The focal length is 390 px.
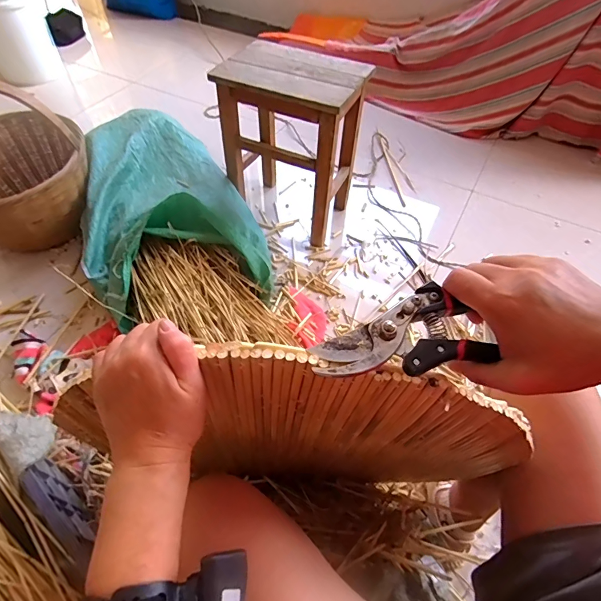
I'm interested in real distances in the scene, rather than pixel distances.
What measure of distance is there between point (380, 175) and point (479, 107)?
2.053ft

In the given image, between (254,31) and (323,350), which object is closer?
(323,350)

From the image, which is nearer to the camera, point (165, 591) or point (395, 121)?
point (165, 591)

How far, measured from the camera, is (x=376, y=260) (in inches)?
47.86

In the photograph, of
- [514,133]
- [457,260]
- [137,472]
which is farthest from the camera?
[514,133]

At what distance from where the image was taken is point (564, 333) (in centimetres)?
25.3

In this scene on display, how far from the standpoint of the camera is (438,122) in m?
1.784

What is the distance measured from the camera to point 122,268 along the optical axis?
939 mm

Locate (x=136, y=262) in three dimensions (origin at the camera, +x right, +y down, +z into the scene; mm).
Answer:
(-415, -96, 1000)

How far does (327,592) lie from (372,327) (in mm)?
303

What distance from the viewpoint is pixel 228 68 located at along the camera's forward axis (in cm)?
98.0

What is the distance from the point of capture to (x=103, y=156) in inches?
46.56

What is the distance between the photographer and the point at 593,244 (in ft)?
4.323

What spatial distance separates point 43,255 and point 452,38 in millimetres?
1752

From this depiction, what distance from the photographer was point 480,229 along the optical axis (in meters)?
1.337

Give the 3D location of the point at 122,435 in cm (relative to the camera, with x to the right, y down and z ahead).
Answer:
(-12.8, 9.7, 28.4)

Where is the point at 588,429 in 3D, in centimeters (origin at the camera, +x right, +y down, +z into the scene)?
(33.1, 14.8, 45.2)

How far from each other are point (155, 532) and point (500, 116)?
1.962 metres

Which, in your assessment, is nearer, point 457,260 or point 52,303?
point 52,303

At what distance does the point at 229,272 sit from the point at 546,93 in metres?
1.522

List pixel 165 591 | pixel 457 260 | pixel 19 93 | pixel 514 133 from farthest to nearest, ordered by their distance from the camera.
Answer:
1. pixel 514 133
2. pixel 457 260
3. pixel 19 93
4. pixel 165 591

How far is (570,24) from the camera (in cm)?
141.2

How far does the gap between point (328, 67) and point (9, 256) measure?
1077 millimetres
